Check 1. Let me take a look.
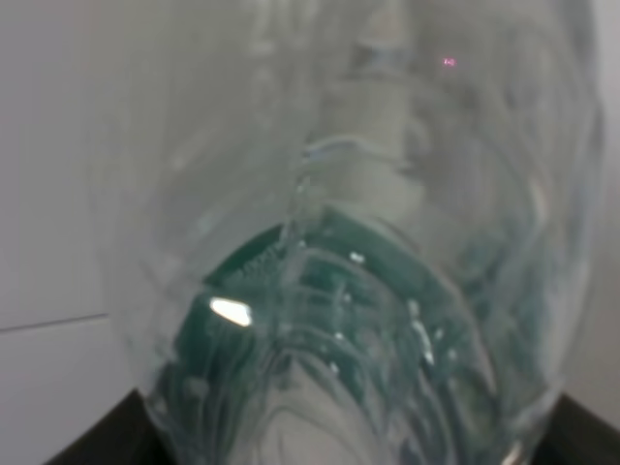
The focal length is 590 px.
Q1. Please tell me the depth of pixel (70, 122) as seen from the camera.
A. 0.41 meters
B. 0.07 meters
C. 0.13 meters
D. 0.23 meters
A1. D. 0.23 meters

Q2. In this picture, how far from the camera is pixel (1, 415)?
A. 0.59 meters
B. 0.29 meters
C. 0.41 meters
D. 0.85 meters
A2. B. 0.29 meters

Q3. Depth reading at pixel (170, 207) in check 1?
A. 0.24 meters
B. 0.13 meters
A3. A. 0.24 meters

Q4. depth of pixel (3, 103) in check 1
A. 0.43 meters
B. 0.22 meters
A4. B. 0.22 meters

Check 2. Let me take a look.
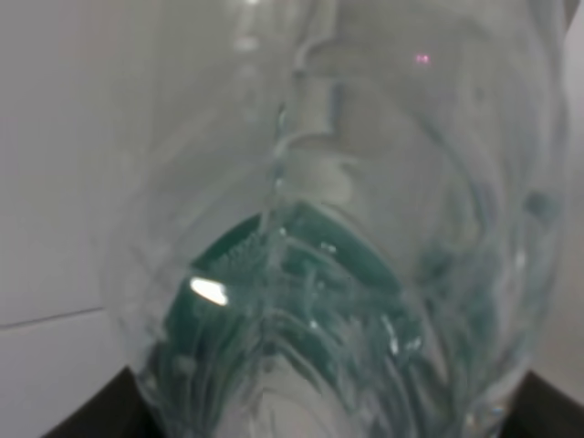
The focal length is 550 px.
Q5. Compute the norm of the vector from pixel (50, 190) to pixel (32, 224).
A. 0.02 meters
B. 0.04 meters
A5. A. 0.02 meters

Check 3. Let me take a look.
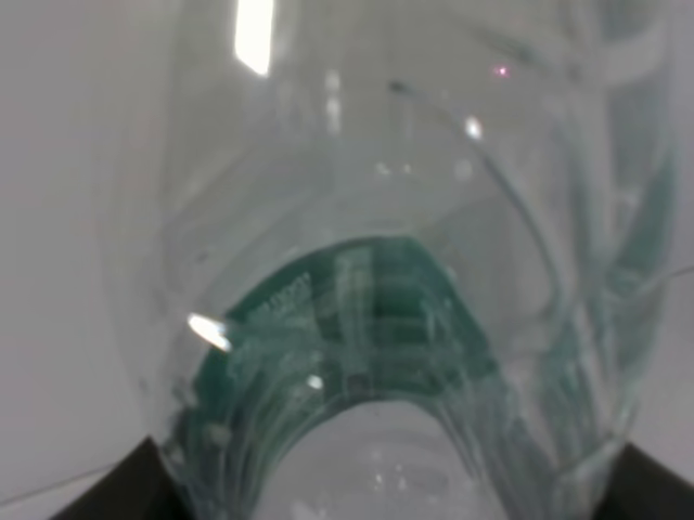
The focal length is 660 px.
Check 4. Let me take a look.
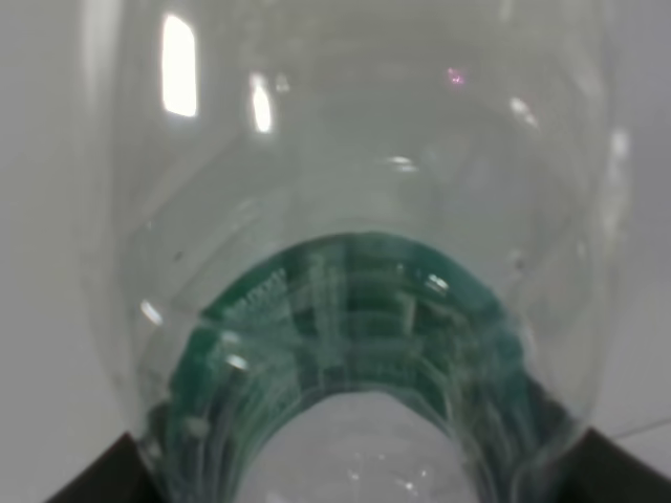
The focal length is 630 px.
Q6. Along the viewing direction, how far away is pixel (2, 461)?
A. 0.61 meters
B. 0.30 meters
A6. B. 0.30 meters

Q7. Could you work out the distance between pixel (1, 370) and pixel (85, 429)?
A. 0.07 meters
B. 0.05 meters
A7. B. 0.05 meters

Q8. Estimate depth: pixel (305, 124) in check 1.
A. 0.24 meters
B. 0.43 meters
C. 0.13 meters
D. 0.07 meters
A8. A. 0.24 meters

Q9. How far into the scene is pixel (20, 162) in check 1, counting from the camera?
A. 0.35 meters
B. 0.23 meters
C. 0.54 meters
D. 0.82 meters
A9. B. 0.23 meters

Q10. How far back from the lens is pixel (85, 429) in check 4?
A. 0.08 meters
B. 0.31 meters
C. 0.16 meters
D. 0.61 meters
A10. B. 0.31 meters

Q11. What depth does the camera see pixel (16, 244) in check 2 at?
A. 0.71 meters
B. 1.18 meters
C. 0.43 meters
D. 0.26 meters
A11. D. 0.26 meters

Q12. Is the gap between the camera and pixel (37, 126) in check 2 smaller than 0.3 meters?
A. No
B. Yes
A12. B. Yes

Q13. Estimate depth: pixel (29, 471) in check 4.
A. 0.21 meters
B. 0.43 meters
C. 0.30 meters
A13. C. 0.30 meters

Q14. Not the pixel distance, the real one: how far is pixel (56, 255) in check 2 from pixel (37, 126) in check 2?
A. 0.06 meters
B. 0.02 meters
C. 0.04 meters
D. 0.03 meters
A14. A. 0.06 meters

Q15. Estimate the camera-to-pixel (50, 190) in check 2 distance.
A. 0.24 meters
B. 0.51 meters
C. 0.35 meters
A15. A. 0.24 meters

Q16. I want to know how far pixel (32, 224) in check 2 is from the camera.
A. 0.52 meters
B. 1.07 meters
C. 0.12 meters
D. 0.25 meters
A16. D. 0.25 meters

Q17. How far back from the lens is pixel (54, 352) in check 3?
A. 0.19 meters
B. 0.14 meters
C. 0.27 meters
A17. C. 0.27 meters

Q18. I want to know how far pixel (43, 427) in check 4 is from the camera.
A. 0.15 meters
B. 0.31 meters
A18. B. 0.31 meters

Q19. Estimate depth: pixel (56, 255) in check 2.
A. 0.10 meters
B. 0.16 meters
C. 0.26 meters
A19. C. 0.26 meters

